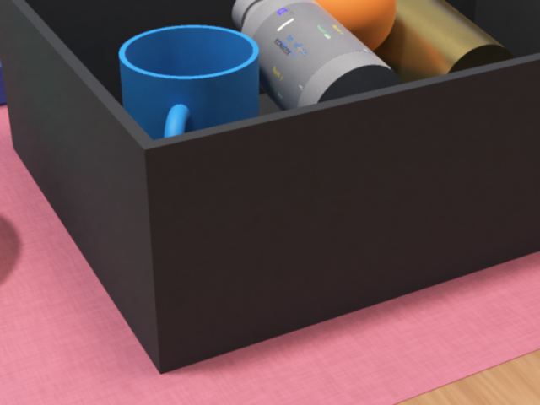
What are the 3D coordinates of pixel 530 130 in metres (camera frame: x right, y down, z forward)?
(0.134, -0.037, 0.521)

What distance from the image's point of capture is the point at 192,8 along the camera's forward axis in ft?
2.246

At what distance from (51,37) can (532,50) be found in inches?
15.13

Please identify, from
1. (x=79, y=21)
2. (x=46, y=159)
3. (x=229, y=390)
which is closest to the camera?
(x=229, y=390)

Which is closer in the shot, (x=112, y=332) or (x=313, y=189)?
(x=313, y=189)

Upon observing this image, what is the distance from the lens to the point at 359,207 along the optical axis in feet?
1.606

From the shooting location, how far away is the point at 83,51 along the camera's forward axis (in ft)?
2.172

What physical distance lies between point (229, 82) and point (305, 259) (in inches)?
4.14

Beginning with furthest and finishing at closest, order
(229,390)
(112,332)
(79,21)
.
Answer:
(79,21), (112,332), (229,390)

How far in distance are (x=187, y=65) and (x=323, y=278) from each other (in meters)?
0.167

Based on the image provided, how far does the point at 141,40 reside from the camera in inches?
22.39

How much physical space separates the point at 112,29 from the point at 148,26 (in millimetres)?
25

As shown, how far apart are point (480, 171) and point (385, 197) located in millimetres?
58

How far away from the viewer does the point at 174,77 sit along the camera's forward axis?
1.704 ft

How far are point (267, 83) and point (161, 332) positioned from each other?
174 millimetres

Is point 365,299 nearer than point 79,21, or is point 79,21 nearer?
point 365,299

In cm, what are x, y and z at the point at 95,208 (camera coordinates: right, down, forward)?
(-8.9, 0.3, 51.4)

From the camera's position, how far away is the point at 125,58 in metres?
0.540

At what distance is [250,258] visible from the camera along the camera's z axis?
472mm

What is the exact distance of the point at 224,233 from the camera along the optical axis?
1.501 ft

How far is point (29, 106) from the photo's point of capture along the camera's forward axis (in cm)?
60.0

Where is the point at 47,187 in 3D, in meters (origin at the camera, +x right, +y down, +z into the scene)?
(-0.133, -0.009, 0.608)
